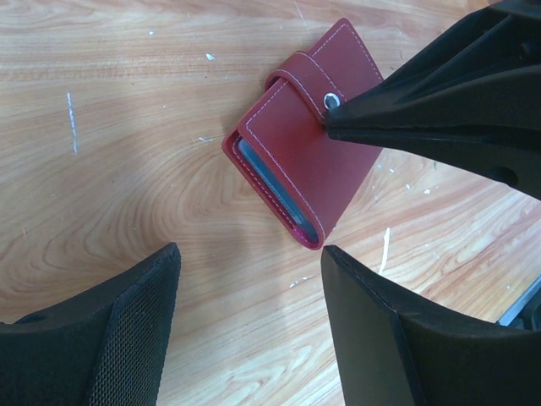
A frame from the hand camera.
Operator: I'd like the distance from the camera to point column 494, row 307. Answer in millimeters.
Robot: Looks like 340 millimeters.
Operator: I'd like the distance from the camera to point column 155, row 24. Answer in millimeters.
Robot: 154 millimeters from the camera.
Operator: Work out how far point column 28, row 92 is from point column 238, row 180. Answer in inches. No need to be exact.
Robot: About 4 inches, straight-line.
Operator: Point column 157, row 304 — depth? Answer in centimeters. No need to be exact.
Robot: Around 12 centimeters.
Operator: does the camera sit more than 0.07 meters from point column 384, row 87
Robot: Yes
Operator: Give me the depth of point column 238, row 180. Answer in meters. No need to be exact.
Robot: 0.18 meters or so.
